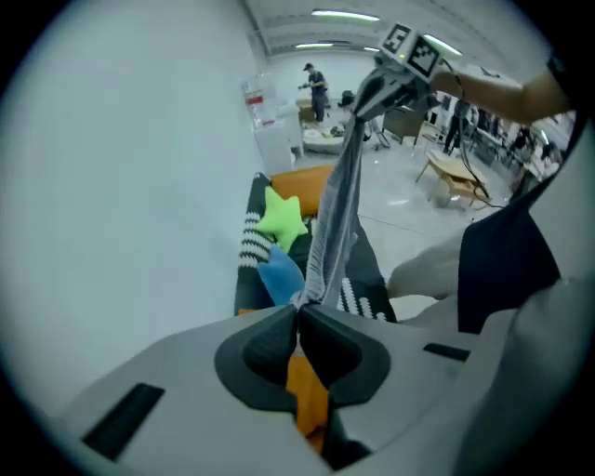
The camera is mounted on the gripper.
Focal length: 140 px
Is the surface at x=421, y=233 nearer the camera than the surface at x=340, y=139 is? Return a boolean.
True
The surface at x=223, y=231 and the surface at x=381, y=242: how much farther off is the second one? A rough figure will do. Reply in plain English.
It's 82 cm farther away.
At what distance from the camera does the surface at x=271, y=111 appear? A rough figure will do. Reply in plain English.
Somewhere near 108 cm.
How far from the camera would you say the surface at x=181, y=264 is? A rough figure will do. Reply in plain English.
The surface at x=181, y=264 sits about 31 cm away.
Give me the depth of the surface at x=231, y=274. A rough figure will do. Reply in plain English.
Roughly 54 cm.
